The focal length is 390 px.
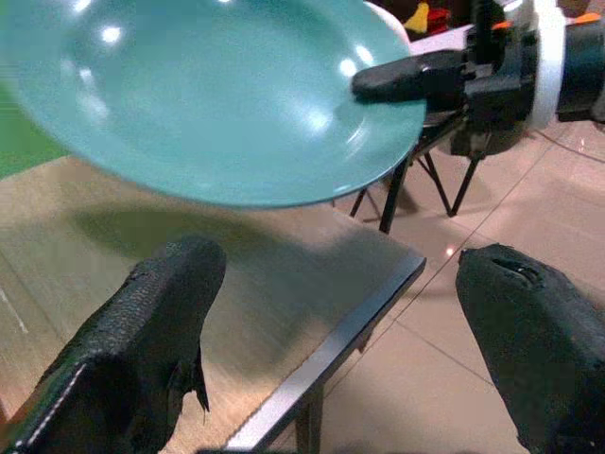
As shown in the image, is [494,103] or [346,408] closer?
[494,103]

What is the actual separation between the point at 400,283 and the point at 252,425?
130 millimetres

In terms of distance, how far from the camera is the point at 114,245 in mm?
282

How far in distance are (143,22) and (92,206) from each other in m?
0.157

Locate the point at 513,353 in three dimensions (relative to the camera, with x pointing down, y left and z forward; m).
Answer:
(0.025, -0.042, 0.077)

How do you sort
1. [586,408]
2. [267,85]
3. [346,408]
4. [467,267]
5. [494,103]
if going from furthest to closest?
[346,408] → [267,85] → [494,103] → [467,267] → [586,408]

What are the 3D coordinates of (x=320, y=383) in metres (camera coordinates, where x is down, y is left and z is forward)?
(0.090, -0.009, 0.224)

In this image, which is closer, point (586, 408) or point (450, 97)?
point (586, 408)

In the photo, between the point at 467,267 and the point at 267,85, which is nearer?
the point at 467,267

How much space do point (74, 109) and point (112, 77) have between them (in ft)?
0.123

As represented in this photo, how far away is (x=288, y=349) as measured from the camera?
22.9cm

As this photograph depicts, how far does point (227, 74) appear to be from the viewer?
232 millimetres

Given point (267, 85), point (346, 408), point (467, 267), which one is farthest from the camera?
point (346, 408)

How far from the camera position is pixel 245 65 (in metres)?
0.238

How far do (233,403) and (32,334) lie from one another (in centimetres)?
13.0

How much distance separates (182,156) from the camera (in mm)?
185

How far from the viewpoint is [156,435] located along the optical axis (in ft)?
0.228

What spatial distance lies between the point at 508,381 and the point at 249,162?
0.150 meters

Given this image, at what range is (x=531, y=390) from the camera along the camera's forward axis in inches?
2.79

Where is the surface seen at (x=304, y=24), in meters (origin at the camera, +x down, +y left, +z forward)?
(-0.135, 0.001, 0.255)

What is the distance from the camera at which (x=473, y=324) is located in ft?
0.310

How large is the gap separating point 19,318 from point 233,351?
0.135 meters

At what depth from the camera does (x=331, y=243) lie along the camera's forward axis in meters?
0.290
